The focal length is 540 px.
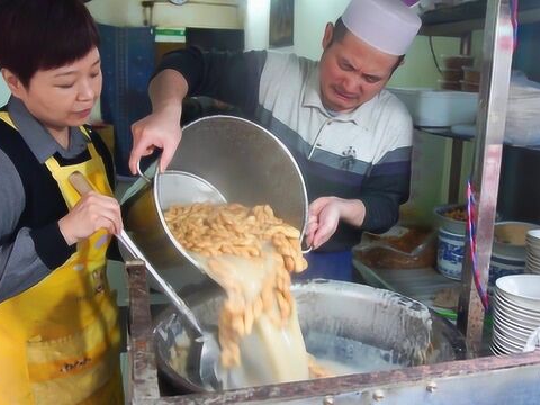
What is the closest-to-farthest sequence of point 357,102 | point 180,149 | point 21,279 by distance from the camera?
1. point 21,279
2. point 180,149
3. point 357,102

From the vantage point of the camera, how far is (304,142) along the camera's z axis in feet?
5.29

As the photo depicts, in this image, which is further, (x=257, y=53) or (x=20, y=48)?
(x=257, y=53)

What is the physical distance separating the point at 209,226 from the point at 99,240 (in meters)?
0.27

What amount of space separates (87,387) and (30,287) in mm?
299

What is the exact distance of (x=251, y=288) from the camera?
1.05 m

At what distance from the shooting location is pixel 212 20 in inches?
171

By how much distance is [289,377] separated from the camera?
1.04 m

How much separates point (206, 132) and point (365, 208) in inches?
20.1

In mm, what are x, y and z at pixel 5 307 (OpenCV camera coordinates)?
(-542, 216, 1132)

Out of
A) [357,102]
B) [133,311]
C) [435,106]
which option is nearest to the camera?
[133,311]

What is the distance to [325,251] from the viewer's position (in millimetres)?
1665

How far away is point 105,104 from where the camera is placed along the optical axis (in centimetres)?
372

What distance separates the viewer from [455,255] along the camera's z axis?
1.99 m

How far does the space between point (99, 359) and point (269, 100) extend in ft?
2.85

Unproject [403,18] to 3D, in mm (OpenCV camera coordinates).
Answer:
(353, -487, 1423)

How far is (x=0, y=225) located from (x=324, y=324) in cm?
71

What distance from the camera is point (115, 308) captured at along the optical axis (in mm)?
1342

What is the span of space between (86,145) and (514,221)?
155cm

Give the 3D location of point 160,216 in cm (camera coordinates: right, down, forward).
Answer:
(-18, 2, 92)

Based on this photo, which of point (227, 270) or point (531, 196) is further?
point (531, 196)

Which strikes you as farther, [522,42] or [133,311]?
[522,42]

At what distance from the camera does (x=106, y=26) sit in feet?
12.4
